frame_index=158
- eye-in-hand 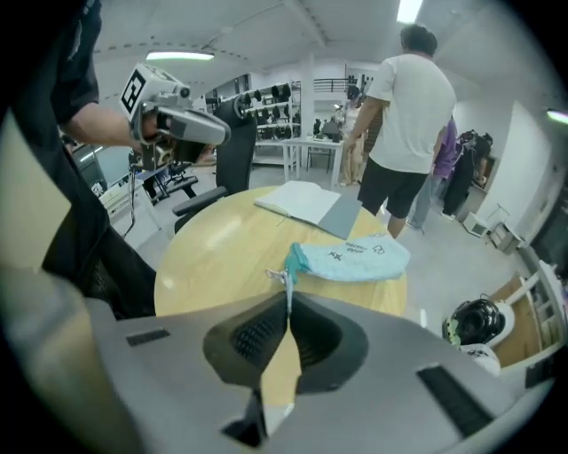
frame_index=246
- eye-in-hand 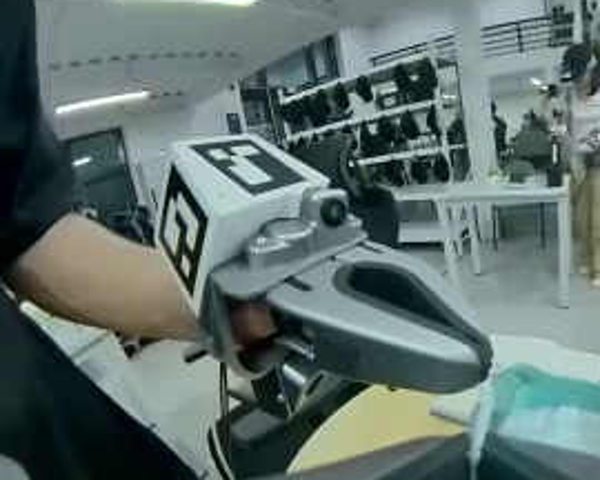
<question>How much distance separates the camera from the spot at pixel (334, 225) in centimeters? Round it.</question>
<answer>About 20cm.</answer>
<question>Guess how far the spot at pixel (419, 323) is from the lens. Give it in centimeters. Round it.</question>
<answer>About 14cm.</answer>
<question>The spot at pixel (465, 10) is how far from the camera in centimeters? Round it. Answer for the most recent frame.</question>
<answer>About 269cm.</answer>
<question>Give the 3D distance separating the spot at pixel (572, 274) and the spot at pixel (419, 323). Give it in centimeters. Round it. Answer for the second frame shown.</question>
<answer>About 255cm.</answer>
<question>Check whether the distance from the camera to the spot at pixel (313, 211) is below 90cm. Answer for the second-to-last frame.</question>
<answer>Yes.</answer>
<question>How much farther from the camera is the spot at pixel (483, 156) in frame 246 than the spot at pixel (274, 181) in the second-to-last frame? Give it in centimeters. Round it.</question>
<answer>43cm.</answer>
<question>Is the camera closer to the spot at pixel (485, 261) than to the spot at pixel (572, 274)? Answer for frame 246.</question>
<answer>No.</answer>
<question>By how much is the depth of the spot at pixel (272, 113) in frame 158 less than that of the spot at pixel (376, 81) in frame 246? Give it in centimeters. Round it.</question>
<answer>79cm.</answer>
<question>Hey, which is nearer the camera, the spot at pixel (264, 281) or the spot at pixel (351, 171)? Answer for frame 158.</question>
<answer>The spot at pixel (264, 281).</answer>
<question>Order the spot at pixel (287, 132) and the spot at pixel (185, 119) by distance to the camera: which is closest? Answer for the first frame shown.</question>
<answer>The spot at pixel (185, 119).</answer>
